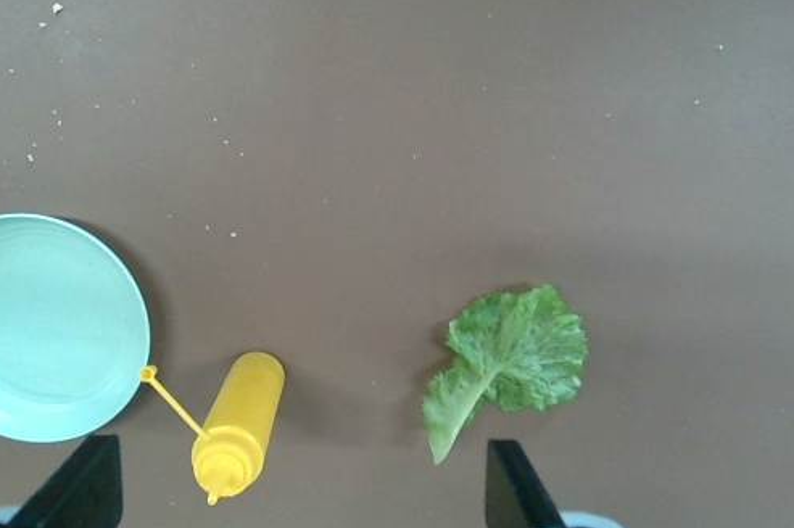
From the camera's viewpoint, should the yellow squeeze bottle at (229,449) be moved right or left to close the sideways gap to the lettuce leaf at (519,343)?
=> right
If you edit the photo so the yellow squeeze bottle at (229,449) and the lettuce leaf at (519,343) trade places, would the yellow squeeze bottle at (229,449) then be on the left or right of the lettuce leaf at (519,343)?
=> right
